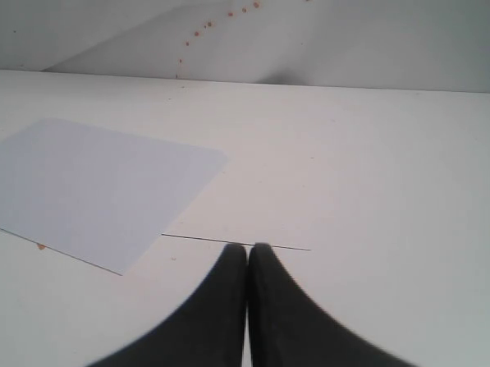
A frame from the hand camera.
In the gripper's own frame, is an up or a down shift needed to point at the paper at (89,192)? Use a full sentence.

To aim directly at the paper at (89,192), the end effector must shift, in its own frame, down.

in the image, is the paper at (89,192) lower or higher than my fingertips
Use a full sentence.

In the image, the paper at (89,192) appears higher than the fingertips.

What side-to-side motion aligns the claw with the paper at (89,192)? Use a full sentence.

The side-to-side move that centers the gripper on the paper is 16.3 centimeters left.

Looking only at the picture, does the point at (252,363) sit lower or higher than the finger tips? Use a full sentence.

In the picture, the point at (252,363) appears lower than the finger tips.

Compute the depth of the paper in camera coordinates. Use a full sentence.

The paper lies at roughly 44.3 centimeters from the camera.

